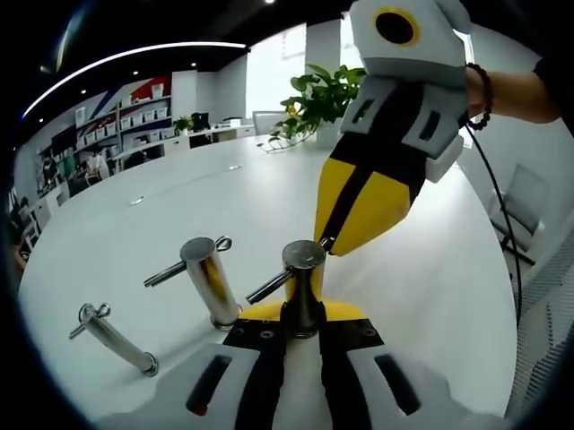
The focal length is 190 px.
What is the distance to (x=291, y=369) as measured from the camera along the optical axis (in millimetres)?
85

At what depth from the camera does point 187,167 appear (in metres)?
0.480

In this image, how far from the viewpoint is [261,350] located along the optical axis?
0.199 ft

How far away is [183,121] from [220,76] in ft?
9.250

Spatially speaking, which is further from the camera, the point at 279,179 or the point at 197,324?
the point at 279,179

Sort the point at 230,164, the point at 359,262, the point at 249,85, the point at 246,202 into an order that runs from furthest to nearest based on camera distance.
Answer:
the point at 249,85 → the point at 230,164 → the point at 246,202 → the point at 359,262

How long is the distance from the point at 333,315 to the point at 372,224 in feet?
0.165

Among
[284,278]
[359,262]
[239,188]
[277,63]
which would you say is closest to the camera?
[284,278]

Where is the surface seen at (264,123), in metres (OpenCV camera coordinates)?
(-0.312, -0.837, 1.500)

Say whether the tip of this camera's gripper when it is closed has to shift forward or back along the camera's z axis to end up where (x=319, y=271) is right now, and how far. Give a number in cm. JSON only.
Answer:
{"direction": "back", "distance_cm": 3.5}

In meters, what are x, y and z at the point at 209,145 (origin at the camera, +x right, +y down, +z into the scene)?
(-0.468, -0.378, 0.856)

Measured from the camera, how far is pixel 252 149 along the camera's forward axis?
0.674m

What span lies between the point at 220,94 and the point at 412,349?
5.882 metres

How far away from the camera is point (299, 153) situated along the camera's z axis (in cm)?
59.5

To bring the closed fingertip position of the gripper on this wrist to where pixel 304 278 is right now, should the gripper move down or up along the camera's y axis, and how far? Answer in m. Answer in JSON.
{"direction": "up", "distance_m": 0.033}

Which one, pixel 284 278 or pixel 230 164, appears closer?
pixel 284 278

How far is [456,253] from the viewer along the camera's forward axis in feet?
0.562

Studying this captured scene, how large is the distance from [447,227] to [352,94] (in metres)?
0.583

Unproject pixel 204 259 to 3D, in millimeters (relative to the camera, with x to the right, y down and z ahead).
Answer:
(-42, 18, 76)

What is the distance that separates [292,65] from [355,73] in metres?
3.028

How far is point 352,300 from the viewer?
132 millimetres

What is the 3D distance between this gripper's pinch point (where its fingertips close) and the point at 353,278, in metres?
0.057

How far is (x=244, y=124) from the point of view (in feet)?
12.786

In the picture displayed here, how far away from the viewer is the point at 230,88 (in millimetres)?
3810

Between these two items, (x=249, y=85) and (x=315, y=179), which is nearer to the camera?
(x=315, y=179)

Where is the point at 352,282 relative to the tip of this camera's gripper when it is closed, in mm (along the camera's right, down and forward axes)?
(40, -5, 32)

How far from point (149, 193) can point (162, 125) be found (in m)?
5.101
